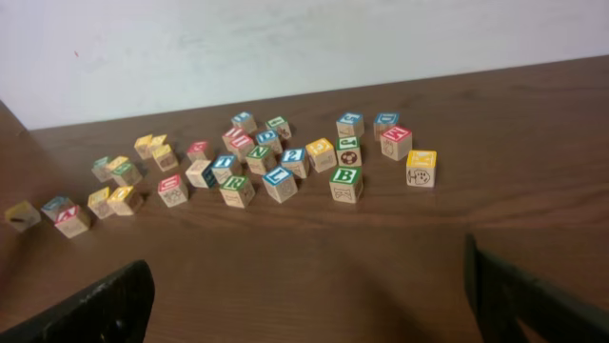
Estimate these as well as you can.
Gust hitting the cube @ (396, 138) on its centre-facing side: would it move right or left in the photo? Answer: Right
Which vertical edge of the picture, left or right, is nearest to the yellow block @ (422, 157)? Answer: Right
